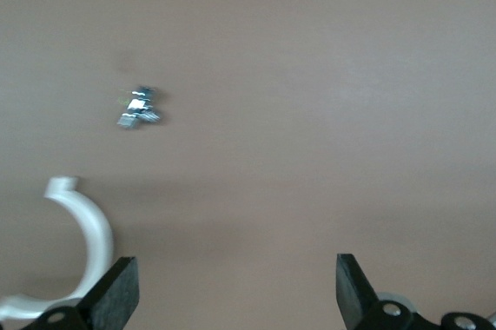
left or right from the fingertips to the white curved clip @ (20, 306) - Left
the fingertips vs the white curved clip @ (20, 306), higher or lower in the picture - Higher
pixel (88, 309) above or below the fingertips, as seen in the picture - Below
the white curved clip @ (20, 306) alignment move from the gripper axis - Left: 29.0 centimeters, then down: 17.3 centimeters
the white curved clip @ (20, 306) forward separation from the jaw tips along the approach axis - 24.0 centimeters
